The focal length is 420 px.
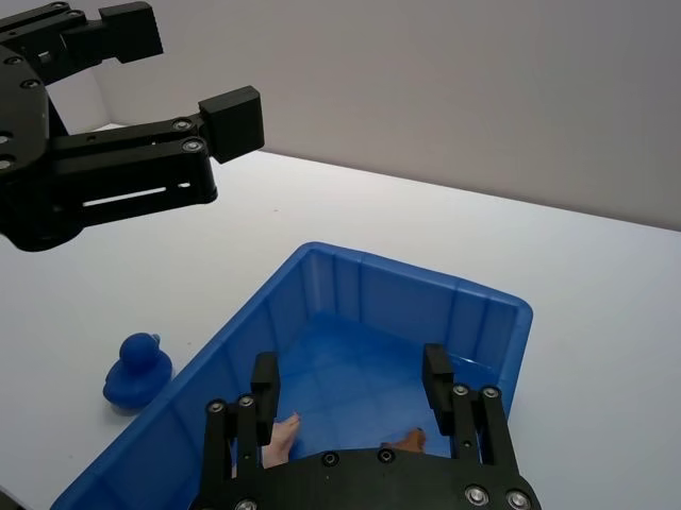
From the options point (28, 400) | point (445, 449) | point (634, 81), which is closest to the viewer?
point (445, 449)

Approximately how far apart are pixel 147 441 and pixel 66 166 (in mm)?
177

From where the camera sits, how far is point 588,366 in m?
0.327

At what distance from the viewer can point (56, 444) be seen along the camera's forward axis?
0.297m

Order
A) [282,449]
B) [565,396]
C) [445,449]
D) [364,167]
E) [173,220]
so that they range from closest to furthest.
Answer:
[282,449] → [445,449] → [565,396] → [173,220] → [364,167]

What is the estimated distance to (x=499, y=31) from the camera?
432 millimetres

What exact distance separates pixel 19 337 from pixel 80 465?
0.164 m

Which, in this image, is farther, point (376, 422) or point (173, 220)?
point (173, 220)

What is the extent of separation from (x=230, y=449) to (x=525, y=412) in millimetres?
239

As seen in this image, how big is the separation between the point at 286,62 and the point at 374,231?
0.272 metres

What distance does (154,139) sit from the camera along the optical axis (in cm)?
11.6

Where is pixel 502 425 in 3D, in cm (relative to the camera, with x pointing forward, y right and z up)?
(13.8, 5.4, -5.7)

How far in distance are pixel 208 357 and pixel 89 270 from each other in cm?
26.9

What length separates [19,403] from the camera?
0.325m

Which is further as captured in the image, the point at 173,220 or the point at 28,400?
the point at 173,220

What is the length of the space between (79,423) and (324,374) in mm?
186

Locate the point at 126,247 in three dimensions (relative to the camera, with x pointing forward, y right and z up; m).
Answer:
(0.476, -0.242, 0.010)

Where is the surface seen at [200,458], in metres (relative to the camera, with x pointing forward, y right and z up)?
(0.272, -0.090, -0.133)

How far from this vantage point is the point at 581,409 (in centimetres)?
29.8

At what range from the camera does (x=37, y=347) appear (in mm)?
369

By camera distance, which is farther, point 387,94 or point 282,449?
point 387,94

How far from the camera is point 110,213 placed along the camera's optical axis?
0.370 feet

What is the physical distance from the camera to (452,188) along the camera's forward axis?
547 mm
